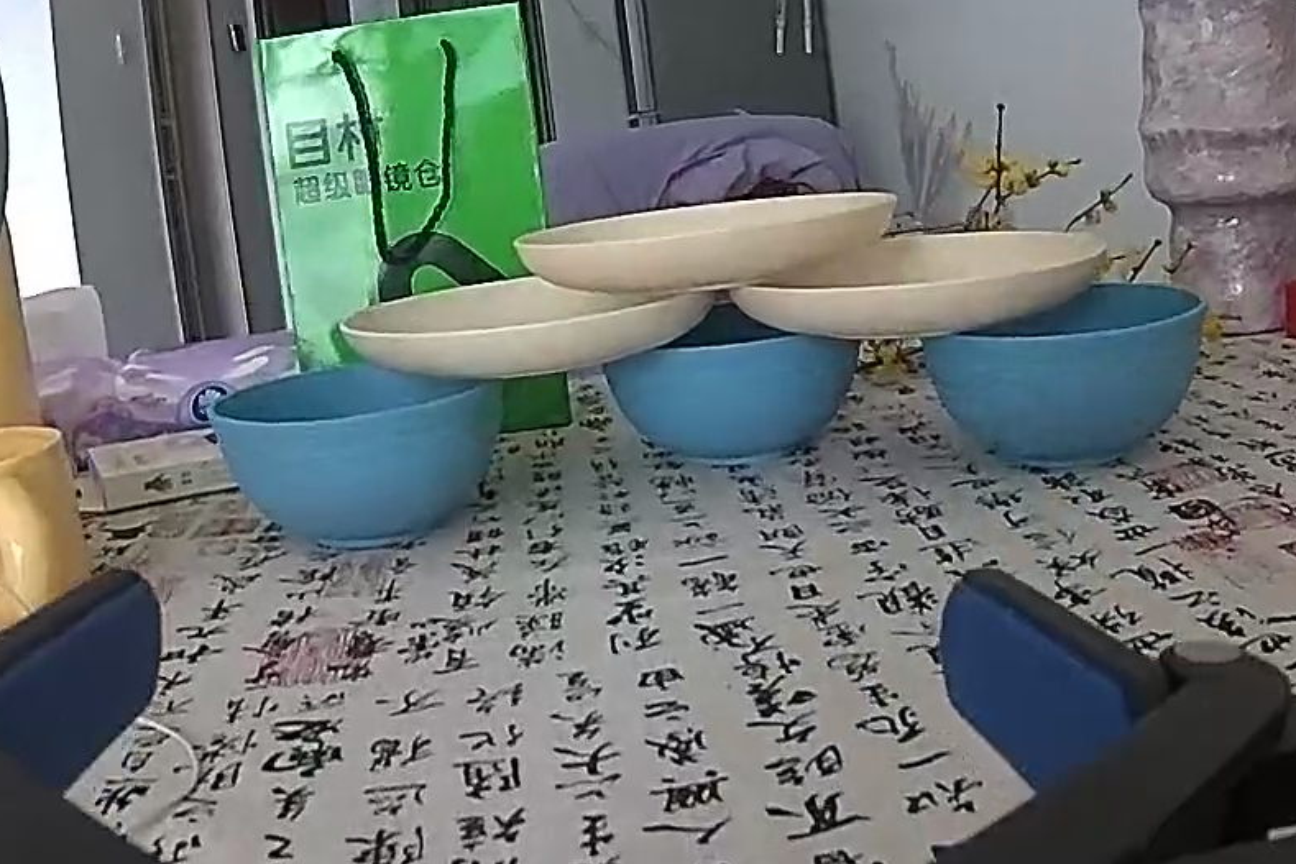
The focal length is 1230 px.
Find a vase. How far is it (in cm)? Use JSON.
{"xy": [1229, 99], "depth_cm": 71.9}
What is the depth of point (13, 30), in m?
2.753
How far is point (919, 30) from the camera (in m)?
2.514
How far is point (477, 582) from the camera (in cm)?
50.0
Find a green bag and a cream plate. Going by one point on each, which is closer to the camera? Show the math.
Green bag: pixel (399, 128), depth ≈ 75.5 cm
Cream plate: pixel (746, 240), depth ≈ 57.9 cm
Compare the depths: 57.9 < 75.5
Closer to the camera: cream plate
